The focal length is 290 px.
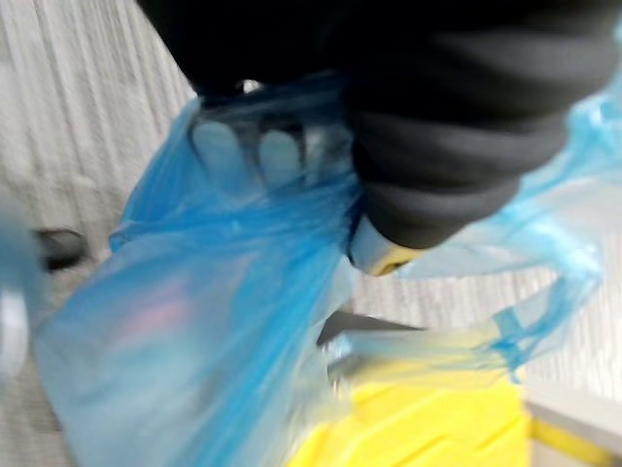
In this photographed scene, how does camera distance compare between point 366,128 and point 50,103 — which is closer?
point 366,128

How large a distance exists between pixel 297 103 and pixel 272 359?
0.107m

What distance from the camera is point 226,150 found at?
9.7 cm

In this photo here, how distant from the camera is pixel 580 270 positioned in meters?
0.127

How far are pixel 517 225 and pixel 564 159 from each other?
25 millimetres

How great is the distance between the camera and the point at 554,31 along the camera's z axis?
0.041 meters

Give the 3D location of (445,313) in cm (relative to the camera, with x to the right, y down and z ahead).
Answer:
(42.5, 24.5, 100.6)

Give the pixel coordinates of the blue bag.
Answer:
(224, 320)

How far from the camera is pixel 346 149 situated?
8.4 cm

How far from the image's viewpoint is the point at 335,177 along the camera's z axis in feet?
0.300

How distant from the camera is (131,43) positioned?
21.11 inches

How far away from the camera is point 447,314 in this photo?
1.009 meters

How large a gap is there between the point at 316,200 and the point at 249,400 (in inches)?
4.14

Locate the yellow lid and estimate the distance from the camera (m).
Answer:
(428, 428), 0.258 m

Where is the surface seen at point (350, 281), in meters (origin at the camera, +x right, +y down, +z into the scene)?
(0.013, 0.017, 0.129)

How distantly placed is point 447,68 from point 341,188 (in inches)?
1.91

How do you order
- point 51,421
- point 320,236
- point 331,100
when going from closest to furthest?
point 331,100, point 320,236, point 51,421

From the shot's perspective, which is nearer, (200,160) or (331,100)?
(331,100)

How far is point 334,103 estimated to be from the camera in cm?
7.7
